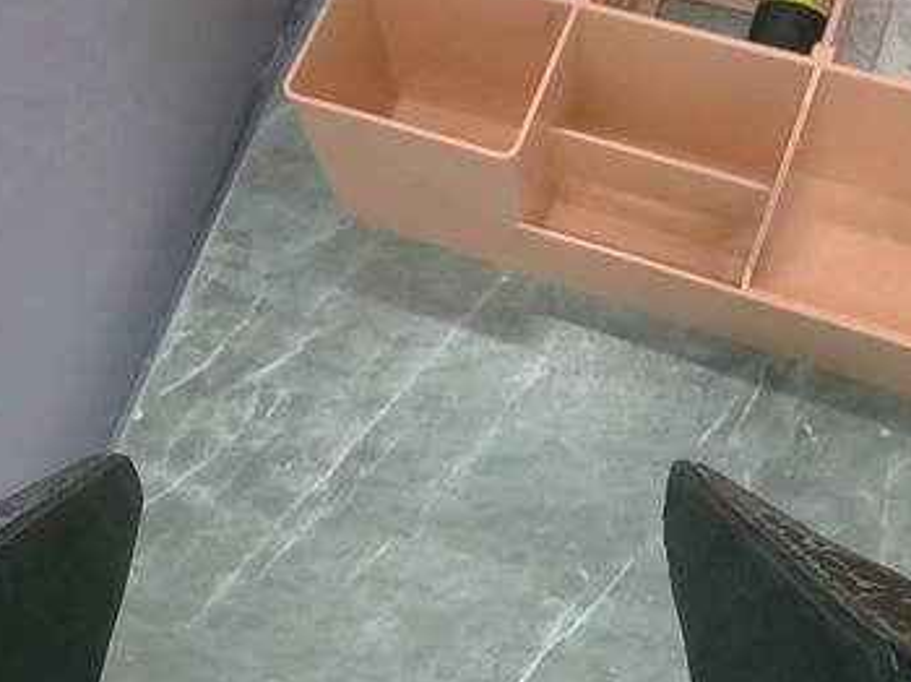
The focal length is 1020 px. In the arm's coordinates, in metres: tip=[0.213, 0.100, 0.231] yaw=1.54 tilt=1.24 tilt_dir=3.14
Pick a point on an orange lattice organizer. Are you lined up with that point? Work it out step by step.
Orange lattice organizer: pixel (540, 105)
Spot straight below the gripper: (516, 643)
Offset right in the image ~ 0.016 m
Offset up in the image ~ 0.159 m
Image right, in the arm's axes = (cos(yaw), sin(yaw)) = (cos(1.54), sin(1.54)) = (0.031, 1.000)
Image up, in the arm's axes = (-sin(yaw), cos(yaw)) = (-1.000, 0.031)
Move = offset right * image right + offset up * image up = 0.016 * (0.031, 1.000) + 0.159 * (-1.000, 0.031) = (-0.159, 0.021) m
New position = tip + move = (0.213, 0.100) + (-0.159, 0.021) = (0.054, 0.121) m
Distance to move = sqrt((-0.159)**2 + 0.021**2) = 0.160 m
Lined up (within 0.02 m)? 0.160 >= 0.02, so no
